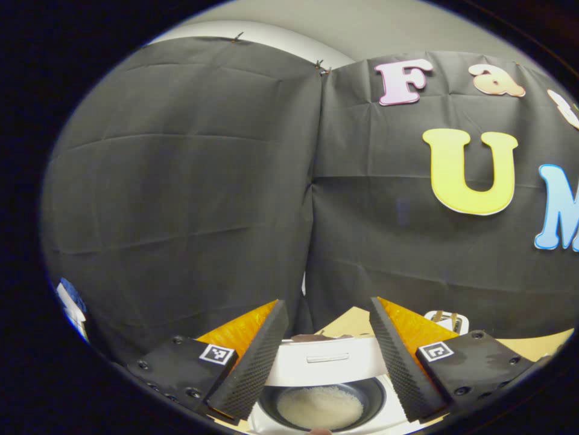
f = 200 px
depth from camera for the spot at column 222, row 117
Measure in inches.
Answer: Roughly 25.5 inches.
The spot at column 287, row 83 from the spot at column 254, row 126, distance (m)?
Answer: Roughly 0.362 metres.
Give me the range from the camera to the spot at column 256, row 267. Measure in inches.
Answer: Roughly 31.4 inches.
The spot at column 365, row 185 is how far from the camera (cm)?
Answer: Roughly 72.8 centimetres.
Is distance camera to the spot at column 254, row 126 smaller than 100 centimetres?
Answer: Yes.
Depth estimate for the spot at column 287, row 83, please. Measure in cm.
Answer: Roughly 75.9 centimetres.
